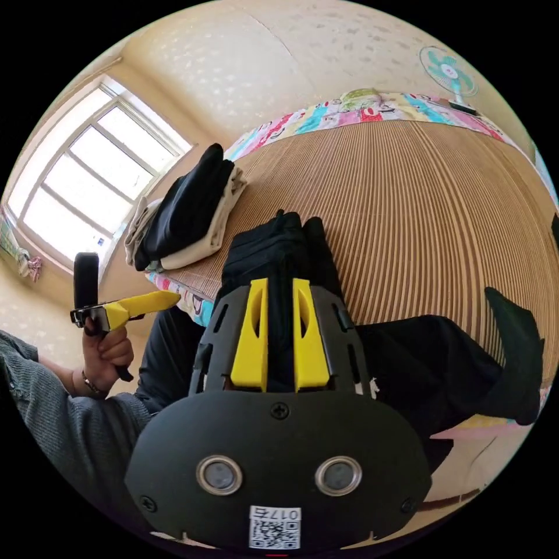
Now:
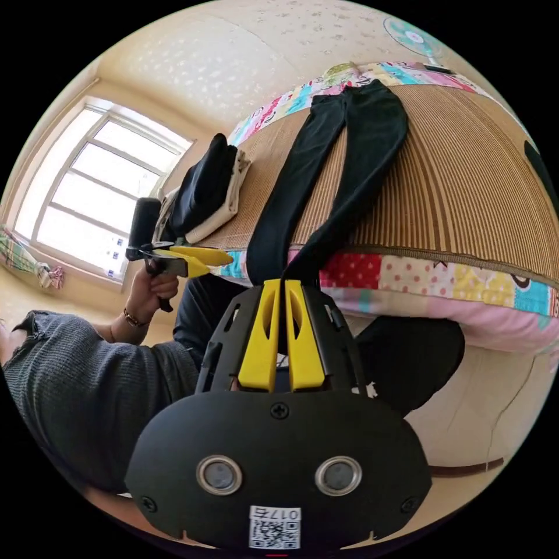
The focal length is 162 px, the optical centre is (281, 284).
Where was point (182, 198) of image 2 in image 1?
[161, 216]
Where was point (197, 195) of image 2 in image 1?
[172, 222]
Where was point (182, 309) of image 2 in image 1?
[149, 350]
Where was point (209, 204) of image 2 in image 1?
[188, 231]
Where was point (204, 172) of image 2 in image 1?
[187, 192]
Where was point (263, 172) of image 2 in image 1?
[259, 198]
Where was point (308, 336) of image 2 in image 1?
moved
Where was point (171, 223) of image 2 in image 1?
[145, 245]
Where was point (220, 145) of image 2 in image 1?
[214, 160]
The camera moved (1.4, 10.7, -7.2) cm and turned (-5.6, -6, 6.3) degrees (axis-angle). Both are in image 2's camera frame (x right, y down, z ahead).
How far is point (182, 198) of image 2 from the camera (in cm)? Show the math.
In image 1: (161, 216)
Lens distortion: too large to triangulate
Depth ≈ 49.3 cm
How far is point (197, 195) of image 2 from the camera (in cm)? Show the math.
In image 1: (172, 222)
Lens distortion: too large to triangulate
Depth ≈ 39.3 cm
